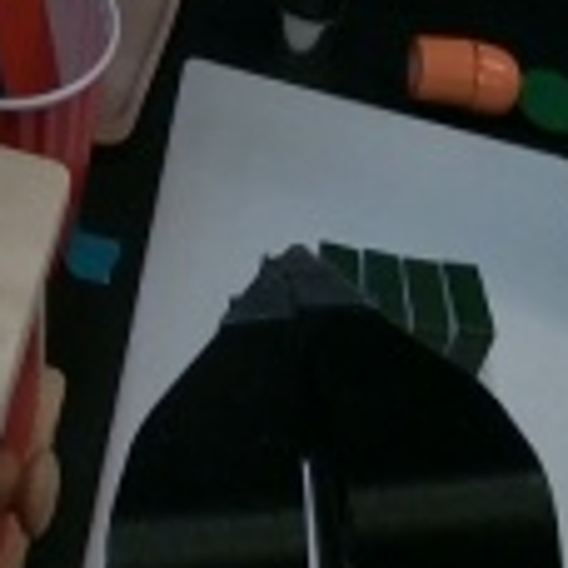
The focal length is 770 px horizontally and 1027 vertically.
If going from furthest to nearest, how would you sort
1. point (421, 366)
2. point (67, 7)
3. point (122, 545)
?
point (67, 7) > point (421, 366) > point (122, 545)

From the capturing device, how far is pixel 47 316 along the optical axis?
0.392 m

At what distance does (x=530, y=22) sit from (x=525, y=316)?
0.870 ft

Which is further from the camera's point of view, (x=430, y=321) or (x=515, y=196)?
(x=515, y=196)

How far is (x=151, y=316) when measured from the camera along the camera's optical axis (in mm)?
404

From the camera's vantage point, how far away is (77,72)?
1.225 feet

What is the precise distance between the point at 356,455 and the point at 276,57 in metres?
0.475

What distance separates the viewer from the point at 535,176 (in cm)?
53.2

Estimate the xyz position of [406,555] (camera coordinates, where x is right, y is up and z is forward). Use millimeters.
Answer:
(12, -20, 78)

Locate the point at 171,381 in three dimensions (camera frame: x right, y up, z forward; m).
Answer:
(-0.056, -0.035, 0.387)

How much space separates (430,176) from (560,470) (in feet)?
1.454

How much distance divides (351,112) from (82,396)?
0.246 m

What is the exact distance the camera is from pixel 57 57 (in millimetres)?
379

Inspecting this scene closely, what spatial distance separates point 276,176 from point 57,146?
0.569 feet

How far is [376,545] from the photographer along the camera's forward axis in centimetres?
8.4

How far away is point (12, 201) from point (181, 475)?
21.3 cm

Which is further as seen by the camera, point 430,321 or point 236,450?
point 430,321

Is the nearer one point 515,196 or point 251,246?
point 251,246

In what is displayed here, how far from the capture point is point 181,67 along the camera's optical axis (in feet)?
1.702

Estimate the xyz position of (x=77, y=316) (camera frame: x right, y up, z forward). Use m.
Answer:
(-0.106, -0.012, 0.396)

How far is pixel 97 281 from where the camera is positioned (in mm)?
409

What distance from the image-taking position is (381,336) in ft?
0.358

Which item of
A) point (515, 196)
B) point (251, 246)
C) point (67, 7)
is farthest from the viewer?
point (515, 196)
